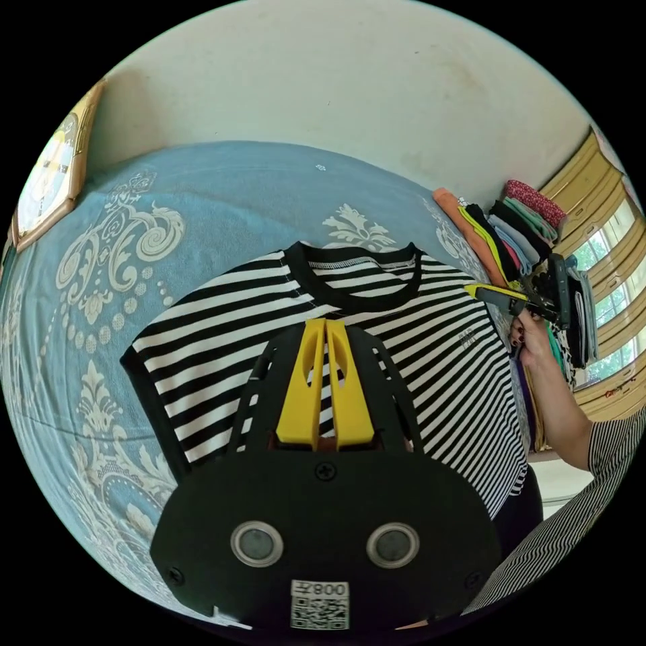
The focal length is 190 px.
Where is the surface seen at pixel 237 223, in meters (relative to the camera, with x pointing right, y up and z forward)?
(-0.135, 0.162, 0.246)

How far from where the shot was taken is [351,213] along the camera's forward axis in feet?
1.146

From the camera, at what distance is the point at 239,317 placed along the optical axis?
0.646 ft

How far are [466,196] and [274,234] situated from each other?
4.108 feet

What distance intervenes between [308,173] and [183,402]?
0.495 metres

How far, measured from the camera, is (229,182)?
271 mm

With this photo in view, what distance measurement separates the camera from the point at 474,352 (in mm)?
339

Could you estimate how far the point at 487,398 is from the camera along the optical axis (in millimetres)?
309

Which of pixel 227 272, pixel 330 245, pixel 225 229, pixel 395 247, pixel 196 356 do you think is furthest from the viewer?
pixel 395 247

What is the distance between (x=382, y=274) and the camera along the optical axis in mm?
298

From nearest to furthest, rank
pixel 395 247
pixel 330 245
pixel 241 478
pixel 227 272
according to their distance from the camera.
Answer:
1. pixel 241 478
2. pixel 227 272
3. pixel 330 245
4. pixel 395 247

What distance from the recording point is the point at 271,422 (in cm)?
6.5

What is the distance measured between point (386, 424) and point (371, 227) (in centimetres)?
38.8

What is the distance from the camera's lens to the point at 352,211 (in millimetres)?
354

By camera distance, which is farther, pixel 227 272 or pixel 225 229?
pixel 225 229

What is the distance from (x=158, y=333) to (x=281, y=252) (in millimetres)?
175

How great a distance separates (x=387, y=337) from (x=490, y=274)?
0.647m

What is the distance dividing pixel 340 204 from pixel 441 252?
0.315 metres

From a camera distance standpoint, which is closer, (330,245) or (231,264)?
(231,264)

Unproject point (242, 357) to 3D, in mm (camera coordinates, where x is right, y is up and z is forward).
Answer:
(-88, -29, 186)

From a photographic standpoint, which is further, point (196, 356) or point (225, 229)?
point (225, 229)

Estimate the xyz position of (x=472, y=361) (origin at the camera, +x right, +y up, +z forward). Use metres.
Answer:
(0.310, -0.066, 0.327)

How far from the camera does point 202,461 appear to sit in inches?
5.01
